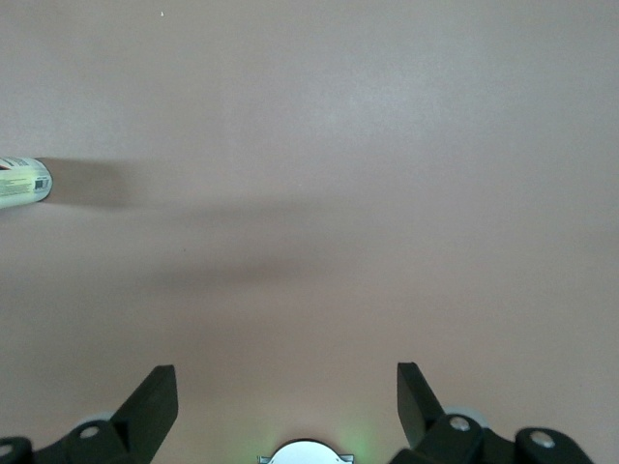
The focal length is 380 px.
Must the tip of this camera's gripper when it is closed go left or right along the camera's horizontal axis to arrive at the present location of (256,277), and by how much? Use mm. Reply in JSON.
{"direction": "left", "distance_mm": 84}

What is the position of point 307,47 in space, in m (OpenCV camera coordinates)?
(-0.007, -0.278, 0.557)

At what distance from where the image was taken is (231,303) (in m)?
0.656

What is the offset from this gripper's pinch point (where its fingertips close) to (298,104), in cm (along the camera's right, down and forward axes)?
(-1.0, -25.8, 41.3)

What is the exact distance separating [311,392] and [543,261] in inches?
18.44

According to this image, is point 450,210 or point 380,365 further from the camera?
point 380,365

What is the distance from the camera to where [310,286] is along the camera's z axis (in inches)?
25.44

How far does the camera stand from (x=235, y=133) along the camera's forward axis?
1.933 ft

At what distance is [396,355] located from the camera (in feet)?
2.210

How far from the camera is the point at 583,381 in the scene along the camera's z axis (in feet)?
2.222

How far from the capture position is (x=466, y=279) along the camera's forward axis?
63.7 centimetres

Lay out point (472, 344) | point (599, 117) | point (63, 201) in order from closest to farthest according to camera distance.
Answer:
1. point (599, 117)
2. point (63, 201)
3. point (472, 344)

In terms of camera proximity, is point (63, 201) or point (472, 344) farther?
point (472, 344)

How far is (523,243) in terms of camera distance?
62.0 centimetres

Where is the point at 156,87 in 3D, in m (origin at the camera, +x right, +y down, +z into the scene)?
(-0.241, -0.226, 0.575)

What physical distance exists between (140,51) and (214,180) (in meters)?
0.220

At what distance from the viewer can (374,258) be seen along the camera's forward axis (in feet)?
2.073

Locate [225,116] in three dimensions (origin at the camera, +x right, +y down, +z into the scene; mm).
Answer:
(-134, -183, 583)

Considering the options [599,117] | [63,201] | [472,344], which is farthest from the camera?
[472,344]

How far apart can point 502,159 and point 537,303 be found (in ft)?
0.851

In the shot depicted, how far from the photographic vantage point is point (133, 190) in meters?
0.614

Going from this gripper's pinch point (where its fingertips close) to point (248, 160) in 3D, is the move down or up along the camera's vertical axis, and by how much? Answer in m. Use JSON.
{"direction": "up", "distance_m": 0.176}

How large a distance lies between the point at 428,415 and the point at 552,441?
0.106ft

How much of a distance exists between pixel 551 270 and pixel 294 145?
0.480 meters

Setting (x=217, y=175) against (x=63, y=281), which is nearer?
(x=217, y=175)

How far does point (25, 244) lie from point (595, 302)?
988 millimetres

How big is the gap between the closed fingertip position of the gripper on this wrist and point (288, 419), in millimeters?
622
